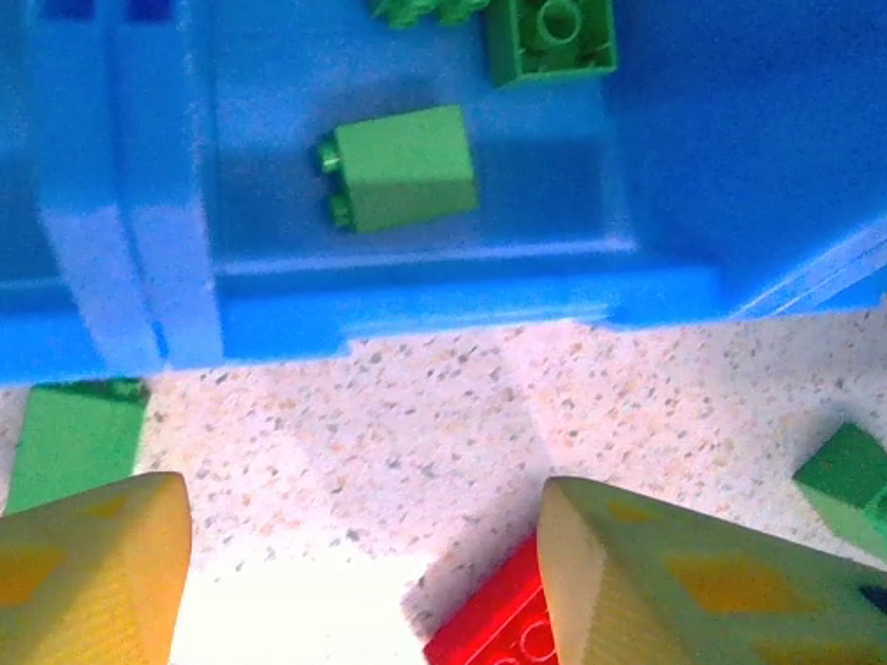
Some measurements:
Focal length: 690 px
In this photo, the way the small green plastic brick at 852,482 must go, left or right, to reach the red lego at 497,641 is left.
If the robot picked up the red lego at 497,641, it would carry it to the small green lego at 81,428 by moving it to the left in the frame.
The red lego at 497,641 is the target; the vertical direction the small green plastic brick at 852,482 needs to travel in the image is down.
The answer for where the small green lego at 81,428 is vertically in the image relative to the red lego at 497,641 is up.
